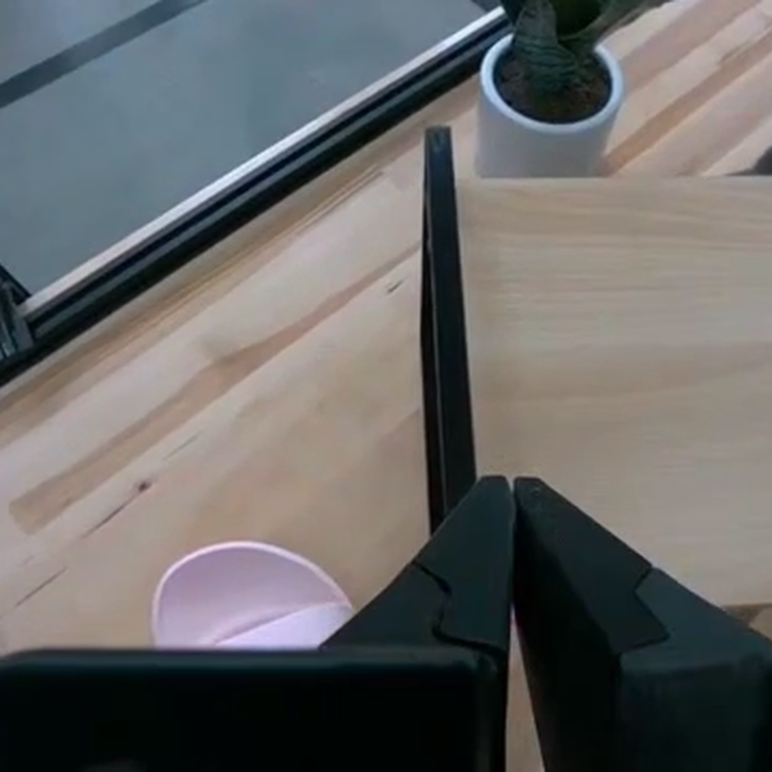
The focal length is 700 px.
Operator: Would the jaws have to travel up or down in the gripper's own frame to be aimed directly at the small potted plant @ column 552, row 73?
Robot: up
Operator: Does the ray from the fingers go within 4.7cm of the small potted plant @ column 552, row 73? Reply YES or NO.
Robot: NO.
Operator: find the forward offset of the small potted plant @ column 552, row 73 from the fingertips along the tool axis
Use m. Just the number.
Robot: 0.372
